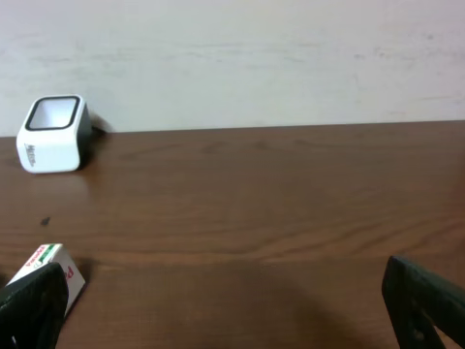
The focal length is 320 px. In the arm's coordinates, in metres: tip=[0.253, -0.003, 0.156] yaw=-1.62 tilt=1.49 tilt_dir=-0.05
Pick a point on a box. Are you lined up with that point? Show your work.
Box: pixel (50, 252)
Going straight down, the gripper lands: below the picture
Gap right in the picture: about -0.147 m
Gap up in the picture: about 0.132 m
Picture right, in the arm's axes = (cos(yaw), sin(yaw)) = (cos(-1.62), sin(-1.62)) = (-0.049, -0.999)
Picture up, in the arm's axes = (-sin(yaw), cos(yaw)) = (0.999, -0.049)
Move = gap right * picture right + gap up * picture up = -0.147 * (-0.049, -0.999) + 0.132 * (0.999, -0.049) = (0.139, 0.140) m
New position = tip + move = (0.253, -0.003) + (0.139, 0.140) = (0.392, 0.137) m
Distance to move = sqrt(0.139^2 + 0.140^2) = 0.197 m
Lined up (within 0.02 m)? 0.197 >= 0.02, so no
